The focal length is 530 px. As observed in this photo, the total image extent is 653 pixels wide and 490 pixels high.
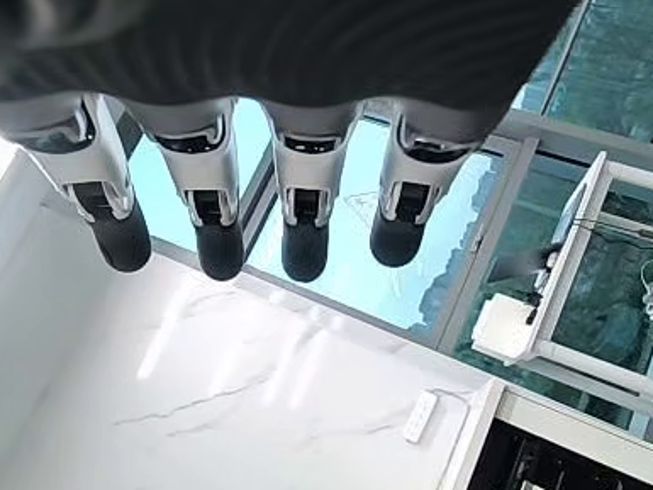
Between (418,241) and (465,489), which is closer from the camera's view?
(418,241)

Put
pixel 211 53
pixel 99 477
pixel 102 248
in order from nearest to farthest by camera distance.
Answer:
pixel 211 53, pixel 102 248, pixel 99 477

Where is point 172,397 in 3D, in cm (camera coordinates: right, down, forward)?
(-67.8, 67.0, 229.1)

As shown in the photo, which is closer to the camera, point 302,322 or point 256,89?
point 256,89

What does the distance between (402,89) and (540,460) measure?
1.798m

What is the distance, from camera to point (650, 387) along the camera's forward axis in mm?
1604

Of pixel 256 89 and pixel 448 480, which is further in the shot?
pixel 448 480

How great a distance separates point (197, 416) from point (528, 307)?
1403 mm

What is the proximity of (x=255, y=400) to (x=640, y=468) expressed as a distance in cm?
138.3

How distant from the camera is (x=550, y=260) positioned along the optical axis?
1.818 m

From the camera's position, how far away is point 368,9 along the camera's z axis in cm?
6.2

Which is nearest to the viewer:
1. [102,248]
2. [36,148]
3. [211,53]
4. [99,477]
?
[211,53]

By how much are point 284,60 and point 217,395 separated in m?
2.358

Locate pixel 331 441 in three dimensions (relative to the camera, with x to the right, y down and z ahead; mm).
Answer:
(18, 813, 2188)

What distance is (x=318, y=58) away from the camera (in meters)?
0.067

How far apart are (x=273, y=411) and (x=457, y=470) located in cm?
87.1

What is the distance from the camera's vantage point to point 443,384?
220.3 centimetres

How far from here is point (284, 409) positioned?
224.2 cm

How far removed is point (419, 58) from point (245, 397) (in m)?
2.328

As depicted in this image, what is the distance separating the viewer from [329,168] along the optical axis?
0.129 m

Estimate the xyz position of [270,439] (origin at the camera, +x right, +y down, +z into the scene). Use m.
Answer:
(-0.237, 0.819, 2.210)

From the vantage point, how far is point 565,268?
1732mm

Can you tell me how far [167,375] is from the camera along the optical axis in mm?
2322
